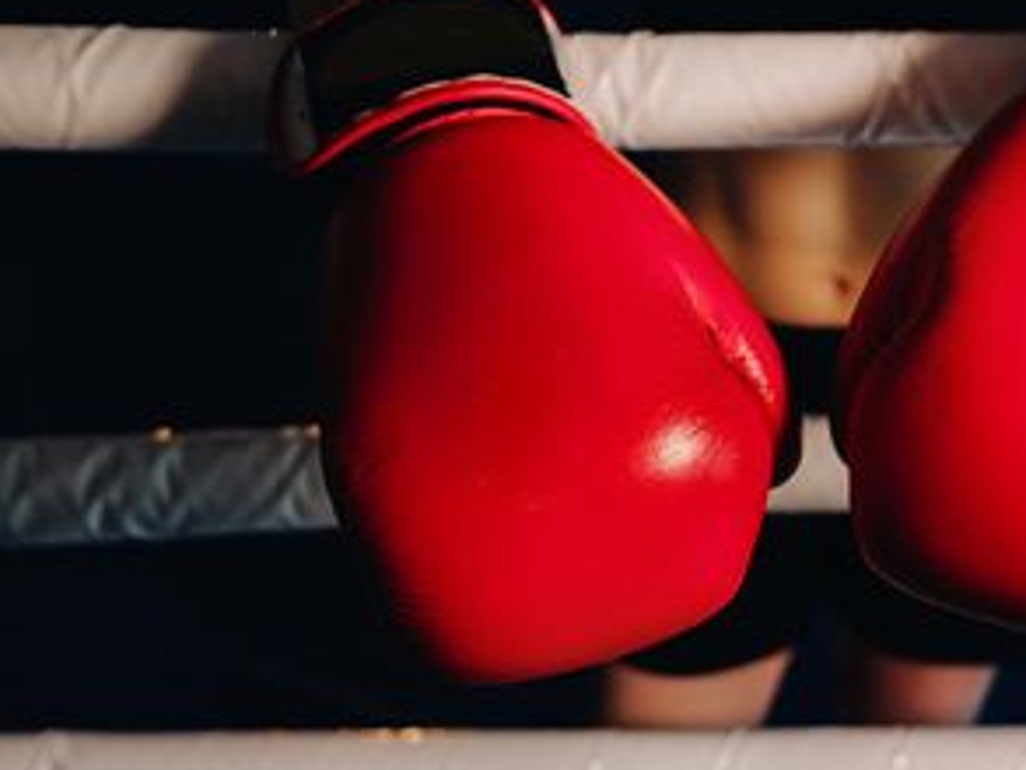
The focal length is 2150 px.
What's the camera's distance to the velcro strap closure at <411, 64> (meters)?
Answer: Roughly 0.852 m
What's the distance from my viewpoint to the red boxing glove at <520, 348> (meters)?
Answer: Roughly 0.815 m
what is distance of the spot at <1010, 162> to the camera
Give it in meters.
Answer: Roughly 0.839 m
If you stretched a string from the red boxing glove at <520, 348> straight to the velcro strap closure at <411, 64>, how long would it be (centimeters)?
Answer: Roughly 12.9 cm
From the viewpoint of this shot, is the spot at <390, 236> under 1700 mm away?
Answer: Yes
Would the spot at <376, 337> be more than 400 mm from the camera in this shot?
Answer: Yes
